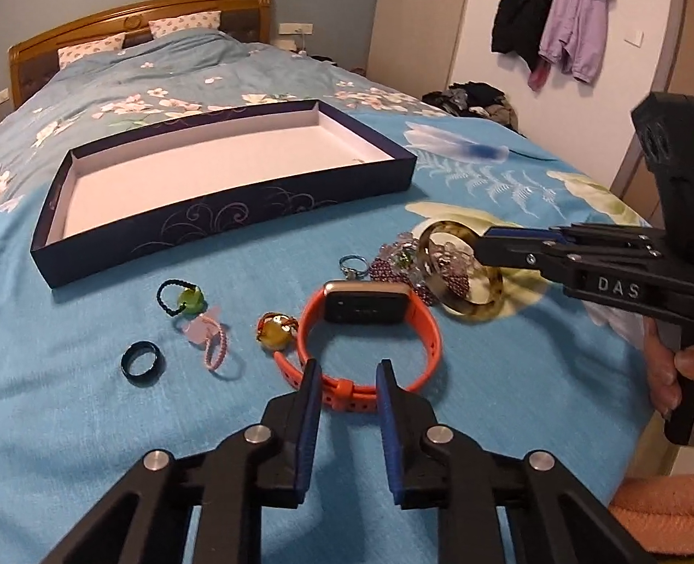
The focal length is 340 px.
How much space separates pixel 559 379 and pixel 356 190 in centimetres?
19.4

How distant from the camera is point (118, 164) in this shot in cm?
27.4

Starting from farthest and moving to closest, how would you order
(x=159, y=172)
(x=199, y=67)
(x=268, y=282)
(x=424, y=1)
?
(x=424, y=1)
(x=199, y=67)
(x=159, y=172)
(x=268, y=282)

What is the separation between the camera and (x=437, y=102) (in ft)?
5.199

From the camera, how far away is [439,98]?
1.577 metres

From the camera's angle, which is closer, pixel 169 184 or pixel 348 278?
pixel 348 278

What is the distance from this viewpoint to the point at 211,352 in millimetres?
148

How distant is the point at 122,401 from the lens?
0.120m

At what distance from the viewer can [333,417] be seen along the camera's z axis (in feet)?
0.439

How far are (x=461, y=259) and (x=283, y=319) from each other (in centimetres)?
11.6

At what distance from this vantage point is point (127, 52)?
1209mm

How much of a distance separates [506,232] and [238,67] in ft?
4.283

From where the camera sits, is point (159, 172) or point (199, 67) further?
point (199, 67)

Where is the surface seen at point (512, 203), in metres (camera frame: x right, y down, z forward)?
(0.163, -0.078, 0.298)

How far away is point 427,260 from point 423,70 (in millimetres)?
2251

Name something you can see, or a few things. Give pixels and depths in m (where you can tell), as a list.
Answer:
- empty dark blue tray [231, 218]: 0.209 m
- black ring [142, 364]
- amber charm [275, 329]: 0.153 m
- orange watch [372, 332]: 0.169 m
- black cord [184, 299]
- pink band [213, 343]

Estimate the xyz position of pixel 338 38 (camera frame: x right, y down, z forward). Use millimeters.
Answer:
(-70, -1853, 2079)

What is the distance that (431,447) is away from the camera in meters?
0.073
